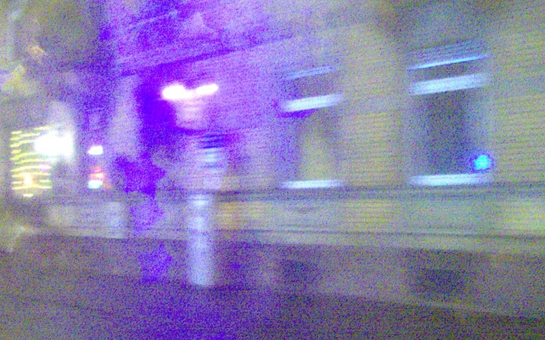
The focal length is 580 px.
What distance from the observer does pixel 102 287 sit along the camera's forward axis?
1071cm

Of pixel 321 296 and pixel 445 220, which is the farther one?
pixel 321 296

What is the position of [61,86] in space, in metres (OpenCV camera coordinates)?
(-4.90, -1.91, 13.05)

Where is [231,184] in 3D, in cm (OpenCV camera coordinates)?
(-77, 26, 1069)

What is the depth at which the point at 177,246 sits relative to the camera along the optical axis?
36.2 ft

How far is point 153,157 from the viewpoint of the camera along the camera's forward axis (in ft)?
40.6

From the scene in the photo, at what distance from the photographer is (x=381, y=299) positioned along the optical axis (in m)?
8.84

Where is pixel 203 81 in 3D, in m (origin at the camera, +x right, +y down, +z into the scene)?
(-1.29, -1.59, 10.71)

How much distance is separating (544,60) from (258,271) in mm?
5187

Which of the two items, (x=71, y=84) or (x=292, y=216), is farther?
(x=71, y=84)

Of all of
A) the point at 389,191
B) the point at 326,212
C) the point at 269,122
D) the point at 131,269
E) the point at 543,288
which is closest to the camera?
the point at 543,288

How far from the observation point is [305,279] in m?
9.70

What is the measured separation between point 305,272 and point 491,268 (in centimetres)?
287

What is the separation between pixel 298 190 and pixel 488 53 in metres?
3.55

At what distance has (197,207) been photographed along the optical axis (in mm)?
11200

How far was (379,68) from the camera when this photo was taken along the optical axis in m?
9.28

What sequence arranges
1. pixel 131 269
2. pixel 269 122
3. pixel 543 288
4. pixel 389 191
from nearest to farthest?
1. pixel 543 288
2. pixel 389 191
3. pixel 269 122
4. pixel 131 269

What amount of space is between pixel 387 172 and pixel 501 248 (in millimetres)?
1893

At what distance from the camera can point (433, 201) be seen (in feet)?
28.7

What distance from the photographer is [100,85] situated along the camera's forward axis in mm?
12490

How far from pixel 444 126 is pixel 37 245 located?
9759mm

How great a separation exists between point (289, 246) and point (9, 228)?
8.87 metres

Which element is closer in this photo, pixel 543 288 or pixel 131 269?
pixel 543 288
